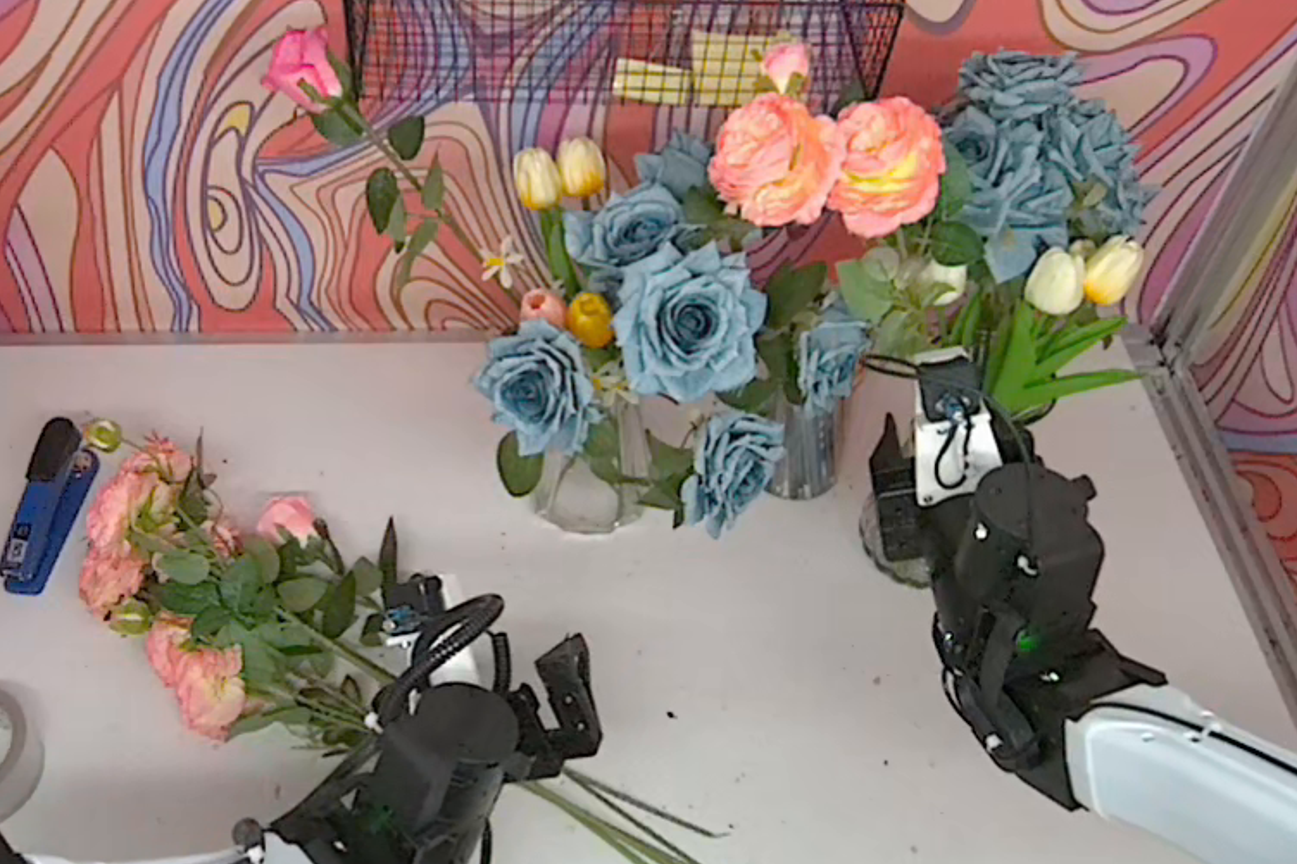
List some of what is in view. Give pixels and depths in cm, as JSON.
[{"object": "magenta rosebud stem", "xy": [302, 61], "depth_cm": 83.4}, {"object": "blue stapler", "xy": [61, 469], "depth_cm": 108.2}]
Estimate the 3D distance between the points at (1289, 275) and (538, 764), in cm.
81.5
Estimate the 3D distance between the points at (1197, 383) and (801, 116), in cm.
76.7
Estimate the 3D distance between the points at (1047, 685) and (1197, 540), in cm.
52.2
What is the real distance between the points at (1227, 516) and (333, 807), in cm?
86.3
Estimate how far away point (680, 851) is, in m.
0.905
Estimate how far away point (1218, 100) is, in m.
1.079
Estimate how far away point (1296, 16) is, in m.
1.015
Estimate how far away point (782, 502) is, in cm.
111.3
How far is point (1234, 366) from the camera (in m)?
1.195
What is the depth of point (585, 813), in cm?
92.0
